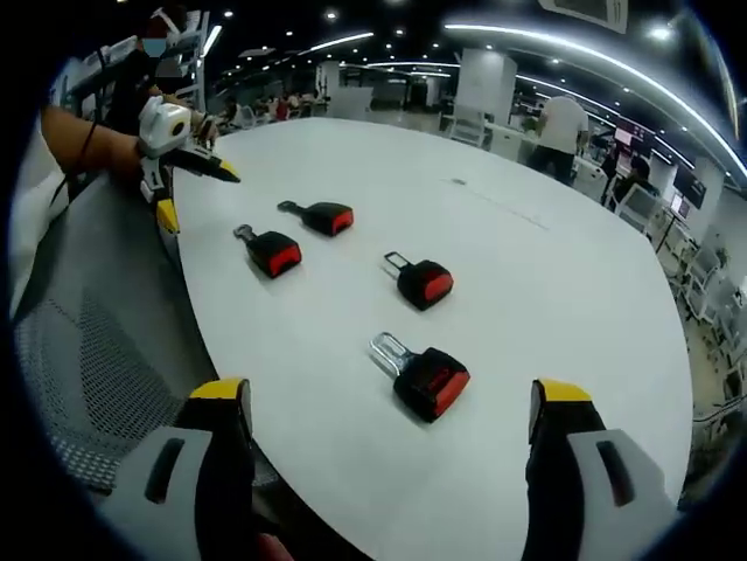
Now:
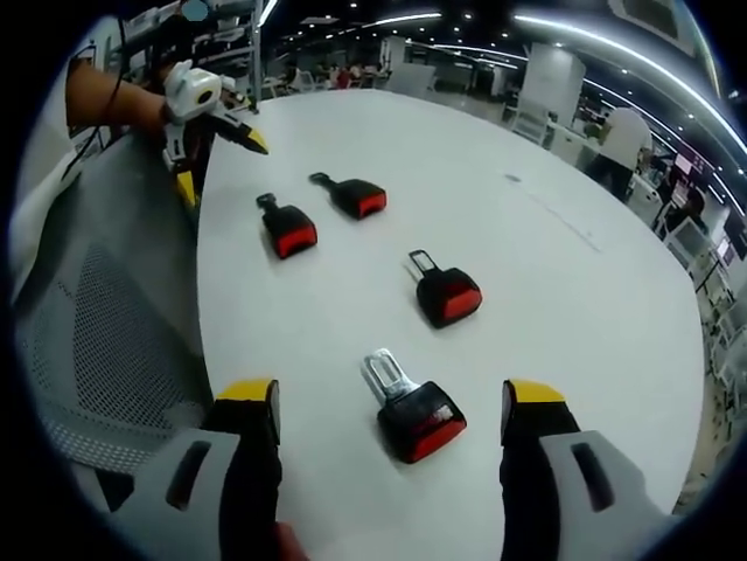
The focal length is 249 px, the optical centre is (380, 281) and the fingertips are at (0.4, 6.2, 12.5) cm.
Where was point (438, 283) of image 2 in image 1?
[414, 274]
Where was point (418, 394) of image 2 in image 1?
[424, 359]
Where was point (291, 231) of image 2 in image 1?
[278, 252]
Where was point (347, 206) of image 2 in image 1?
[320, 226]
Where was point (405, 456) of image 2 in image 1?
[426, 415]
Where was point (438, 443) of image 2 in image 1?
[452, 397]
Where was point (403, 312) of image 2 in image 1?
[389, 303]
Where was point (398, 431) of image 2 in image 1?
[416, 395]
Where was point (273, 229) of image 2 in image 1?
[260, 253]
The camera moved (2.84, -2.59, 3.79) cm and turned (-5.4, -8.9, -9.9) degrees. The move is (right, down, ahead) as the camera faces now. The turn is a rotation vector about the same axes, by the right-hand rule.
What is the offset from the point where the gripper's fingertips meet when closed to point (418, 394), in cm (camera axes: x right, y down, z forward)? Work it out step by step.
In image 1: (424, 359)
Lens distortion: too large to triangulate
Depth ≈ 15.2 cm
Right of the camera ≈ 2.5 cm
Down from the camera ≈ 7.5 cm
Offset = (right, down, depth) - fingertips = (2.5, 7.5, 15.2) - (0.4, 6.2, 12.5) = (2.1, 1.3, 2.7) cm
Would closing now pinch that exact spot? no
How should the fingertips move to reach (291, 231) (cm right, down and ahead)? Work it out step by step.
In image 1: (278, 252)
Lens distortion: small
Without the rotation = (278, 252) rotated by (5.4, 8.9, 9.9) degrees = (327, 216)
Disparity in x = 327 - 291 = 36 px
Pixels from centre = 327 - 380 = -53 px
Depth = (focal length · move right - pixels from centre · move ahead) / disparity = (249 · 2.84 - (-53) · 3.79) / 36 = (707.16 - (-200.87)) / 36 = 908.03 / 36 = 25.2 cm
Right of the camera ≈ -9.6 cm
Down from the camera ≈ -5.3 cm
Offset = (right, down, depth) - fingertips = (-9.6, -5.3, 25.2) - (0.4, 6.2, 12.5) = (-10.0, -11.5, 12.7) cm
Would closing now pinch that exact spot? no
